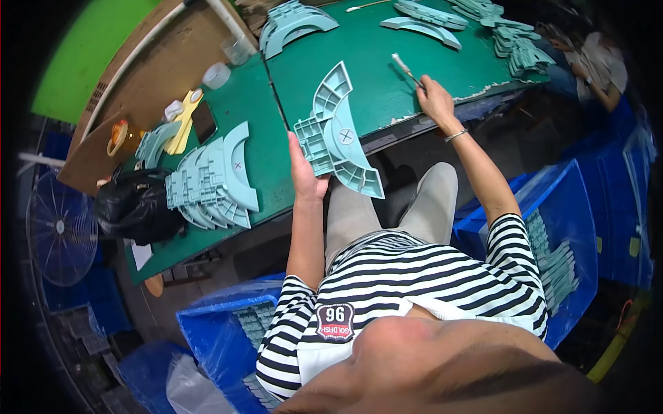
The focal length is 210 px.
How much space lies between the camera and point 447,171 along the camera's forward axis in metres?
0.660

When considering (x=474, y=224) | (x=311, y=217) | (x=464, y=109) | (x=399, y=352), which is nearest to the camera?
(x=399, y=352)

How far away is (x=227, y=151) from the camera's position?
18.56 inches

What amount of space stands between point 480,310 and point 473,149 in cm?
30.5

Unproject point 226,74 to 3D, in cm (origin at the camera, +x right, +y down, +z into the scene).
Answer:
(-38.7, -46.5, 53.8)

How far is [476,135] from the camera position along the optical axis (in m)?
1.100

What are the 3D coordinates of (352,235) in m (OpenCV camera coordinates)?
(0.038, 0.077, 0.638)

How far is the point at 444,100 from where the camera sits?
0.375 m

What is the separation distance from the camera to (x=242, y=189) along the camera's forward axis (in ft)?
1.576

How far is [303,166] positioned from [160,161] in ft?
2.203

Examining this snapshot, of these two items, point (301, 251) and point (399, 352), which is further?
point (301, 251)

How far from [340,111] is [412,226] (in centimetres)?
42.9

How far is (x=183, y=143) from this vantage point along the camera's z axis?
21.81 inches

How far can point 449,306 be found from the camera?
8.72 inches

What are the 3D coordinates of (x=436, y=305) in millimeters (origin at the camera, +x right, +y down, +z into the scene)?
(123, 121, 228)

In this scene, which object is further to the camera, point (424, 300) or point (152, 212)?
point (152, 212)

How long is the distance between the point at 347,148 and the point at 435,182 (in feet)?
1.427

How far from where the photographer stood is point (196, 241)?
534mm

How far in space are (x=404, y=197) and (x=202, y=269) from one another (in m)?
1.552

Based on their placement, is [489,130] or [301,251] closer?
[301,251]

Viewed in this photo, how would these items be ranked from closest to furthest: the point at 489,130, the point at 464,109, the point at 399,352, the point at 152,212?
the point at 399,352, the point at 152,212, the point at 464,109, the point at 489,130

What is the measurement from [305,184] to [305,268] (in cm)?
16.8

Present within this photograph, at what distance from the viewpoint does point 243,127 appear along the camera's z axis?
503 mm
